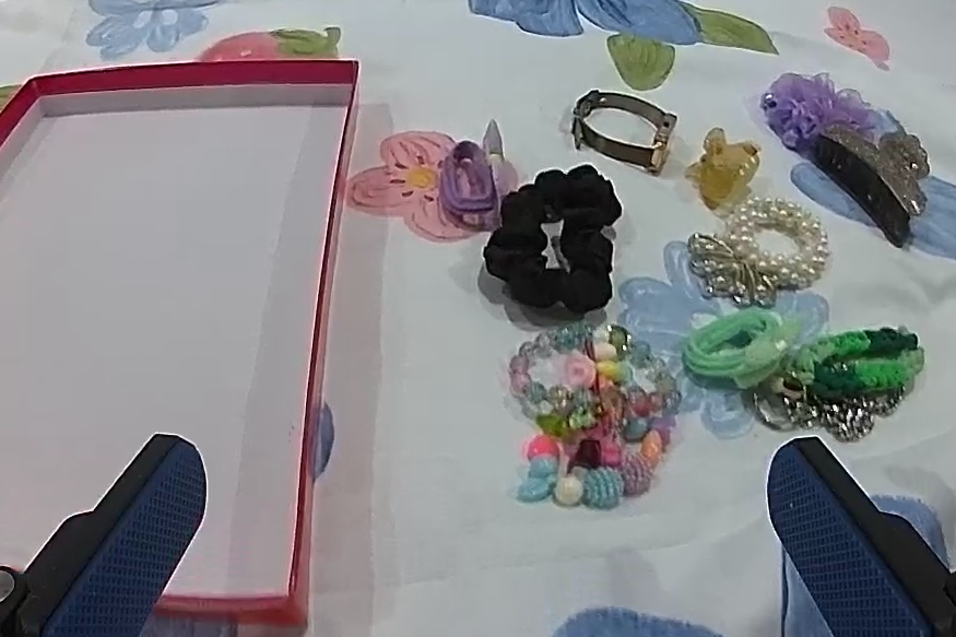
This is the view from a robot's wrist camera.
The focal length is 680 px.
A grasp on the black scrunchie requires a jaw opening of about 51 mm.
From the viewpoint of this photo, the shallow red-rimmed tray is 266 mm away.
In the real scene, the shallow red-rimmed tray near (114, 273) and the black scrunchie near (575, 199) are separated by 212 mm, point to point.
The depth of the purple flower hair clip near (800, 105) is 406 mm.
